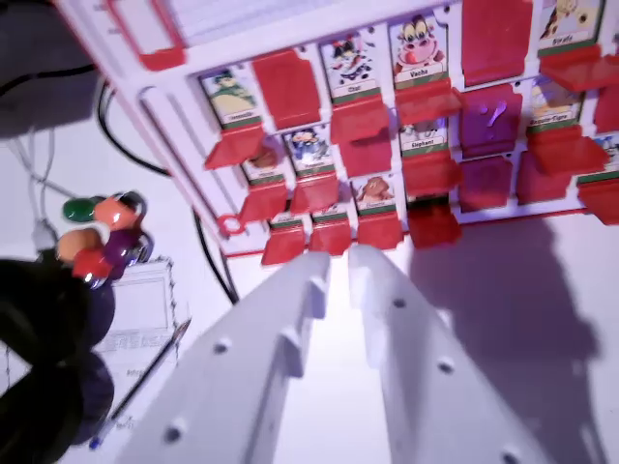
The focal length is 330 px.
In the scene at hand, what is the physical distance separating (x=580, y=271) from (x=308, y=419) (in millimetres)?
202

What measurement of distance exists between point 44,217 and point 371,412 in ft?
1.06

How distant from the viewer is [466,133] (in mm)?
173

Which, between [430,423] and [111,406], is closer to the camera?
[430,423]

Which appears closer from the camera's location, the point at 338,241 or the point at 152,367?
the point at 338,241

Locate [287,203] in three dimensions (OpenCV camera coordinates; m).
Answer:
(-0.014, -0.010, 0.200)

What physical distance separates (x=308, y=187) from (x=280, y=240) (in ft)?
0.16

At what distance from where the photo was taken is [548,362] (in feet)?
0.67

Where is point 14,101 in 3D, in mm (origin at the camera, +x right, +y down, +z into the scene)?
(-290, -117, 325)

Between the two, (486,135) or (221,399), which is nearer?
(221,399)

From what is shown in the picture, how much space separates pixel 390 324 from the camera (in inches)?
2.73

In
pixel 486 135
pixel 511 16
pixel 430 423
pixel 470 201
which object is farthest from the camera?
pixel 470 201

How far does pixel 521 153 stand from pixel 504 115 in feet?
0.09

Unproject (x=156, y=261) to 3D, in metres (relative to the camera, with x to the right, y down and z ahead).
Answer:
(-0.127, 0.034, 0.276)

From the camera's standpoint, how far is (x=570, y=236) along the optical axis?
0.672ft

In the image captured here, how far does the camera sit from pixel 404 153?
0.19 m

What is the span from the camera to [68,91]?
0.31 m

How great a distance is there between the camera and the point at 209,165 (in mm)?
160

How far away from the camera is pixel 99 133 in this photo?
0.973 ft

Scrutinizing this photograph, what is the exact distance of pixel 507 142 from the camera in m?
0.17

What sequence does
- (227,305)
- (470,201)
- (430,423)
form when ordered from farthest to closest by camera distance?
1. (227,305)
2. (470,201)
3. (430,423)

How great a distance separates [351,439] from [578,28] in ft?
0.87
